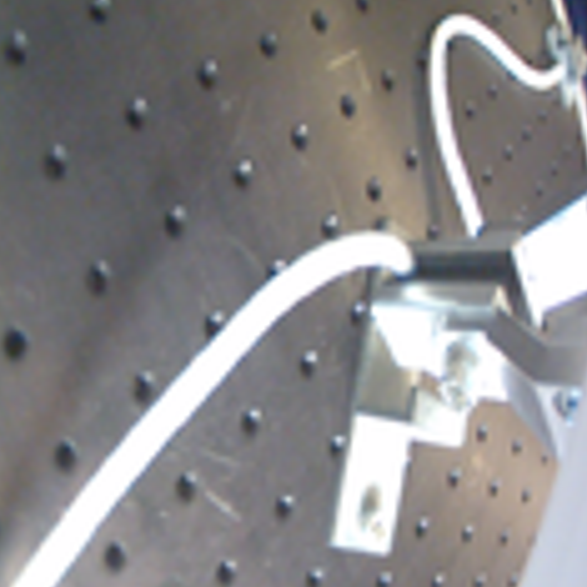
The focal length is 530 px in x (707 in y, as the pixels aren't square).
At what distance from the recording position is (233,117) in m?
0.158

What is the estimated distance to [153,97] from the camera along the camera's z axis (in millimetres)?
142

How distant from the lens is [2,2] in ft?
0.383

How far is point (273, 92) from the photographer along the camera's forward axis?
167 millimetres

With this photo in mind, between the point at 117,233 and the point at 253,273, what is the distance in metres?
0.043

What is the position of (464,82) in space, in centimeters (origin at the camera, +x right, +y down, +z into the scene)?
(7.9, -7.4, 23.3)

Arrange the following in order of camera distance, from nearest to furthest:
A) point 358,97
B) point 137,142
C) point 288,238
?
point 137,142 → point 288,238 → point 358,97

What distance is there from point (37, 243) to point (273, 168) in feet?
0.245

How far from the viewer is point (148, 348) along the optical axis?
13.9cm

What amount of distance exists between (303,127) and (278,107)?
0.035 ft

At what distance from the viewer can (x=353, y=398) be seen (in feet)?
0.601

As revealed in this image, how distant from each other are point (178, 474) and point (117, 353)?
3.1 cm

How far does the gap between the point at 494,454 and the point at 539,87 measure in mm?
161

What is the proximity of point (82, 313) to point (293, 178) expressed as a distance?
7.5 cm

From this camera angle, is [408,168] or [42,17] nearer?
[42,17]

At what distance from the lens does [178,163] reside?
147 mm

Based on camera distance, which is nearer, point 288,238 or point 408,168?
point 288,238

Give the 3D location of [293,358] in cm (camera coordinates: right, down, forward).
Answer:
(0.0, 1.6, 16.9)

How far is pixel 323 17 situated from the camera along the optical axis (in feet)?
0.598

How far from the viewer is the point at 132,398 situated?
5.37 inches

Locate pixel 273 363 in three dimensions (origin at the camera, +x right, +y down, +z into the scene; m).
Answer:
(-0.006, 0.016, 0.164)

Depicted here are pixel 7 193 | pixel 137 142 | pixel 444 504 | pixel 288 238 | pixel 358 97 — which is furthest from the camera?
pixel 444 504
